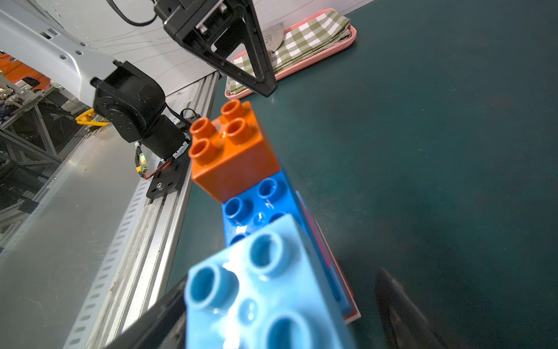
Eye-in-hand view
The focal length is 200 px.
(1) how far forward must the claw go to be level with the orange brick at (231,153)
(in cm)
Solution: 1.0 centimetres
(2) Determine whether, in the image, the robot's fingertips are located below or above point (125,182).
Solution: below
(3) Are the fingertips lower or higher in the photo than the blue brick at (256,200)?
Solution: lower
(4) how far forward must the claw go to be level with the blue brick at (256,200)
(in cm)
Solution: 0.7 centimetres
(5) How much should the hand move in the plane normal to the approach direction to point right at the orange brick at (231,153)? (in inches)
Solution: left: 0.8 inches, up: 2.3 inches
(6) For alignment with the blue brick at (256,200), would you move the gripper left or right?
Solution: left
